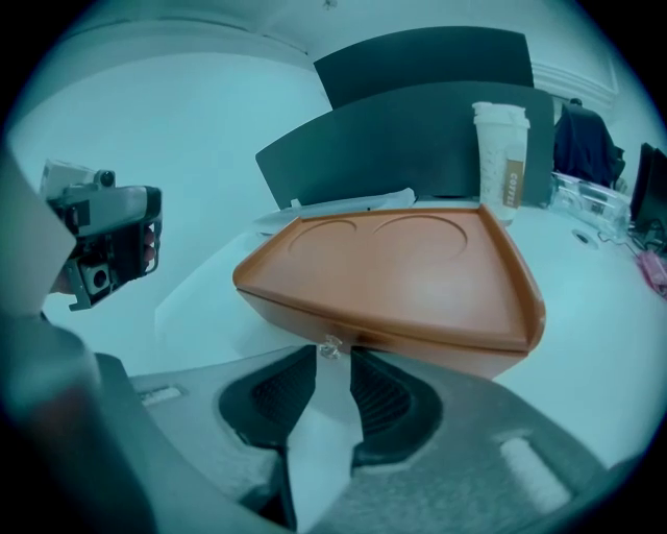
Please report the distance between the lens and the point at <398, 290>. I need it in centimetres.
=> 9.4
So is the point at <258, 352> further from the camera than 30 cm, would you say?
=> no
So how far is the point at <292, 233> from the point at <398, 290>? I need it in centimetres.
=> 17.0
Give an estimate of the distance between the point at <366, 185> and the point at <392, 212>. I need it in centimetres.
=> 26.7
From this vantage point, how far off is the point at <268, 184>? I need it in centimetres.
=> 53.5
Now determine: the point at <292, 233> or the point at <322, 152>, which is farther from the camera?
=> point at <322, 152>
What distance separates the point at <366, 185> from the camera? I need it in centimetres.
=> 38.8
